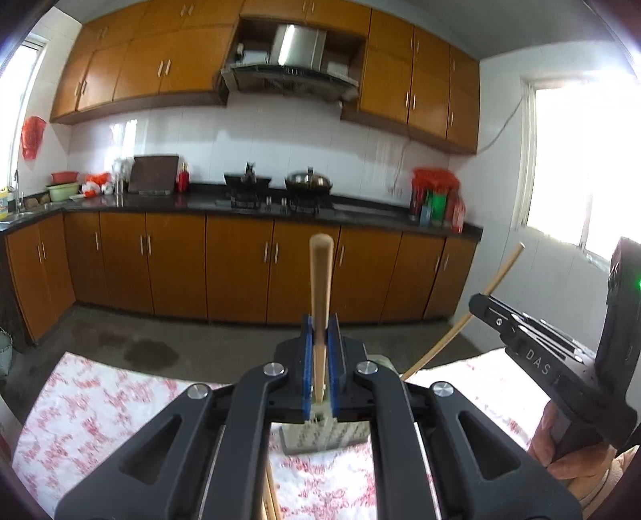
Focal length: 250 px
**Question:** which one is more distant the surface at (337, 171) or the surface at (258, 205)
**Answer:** The surface at (337, 171).

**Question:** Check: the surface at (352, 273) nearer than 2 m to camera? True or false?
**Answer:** True.

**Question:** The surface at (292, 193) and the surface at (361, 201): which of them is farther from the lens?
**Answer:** The surface at (361, 201).

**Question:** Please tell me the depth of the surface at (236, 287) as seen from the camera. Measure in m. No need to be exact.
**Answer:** 1.4 m.

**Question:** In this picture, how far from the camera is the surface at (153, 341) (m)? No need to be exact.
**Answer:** 1.2 m.

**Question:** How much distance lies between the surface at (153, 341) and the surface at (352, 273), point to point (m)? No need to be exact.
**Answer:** 1.3 m.

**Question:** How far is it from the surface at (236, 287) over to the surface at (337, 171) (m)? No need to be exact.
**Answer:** 1.2 m.

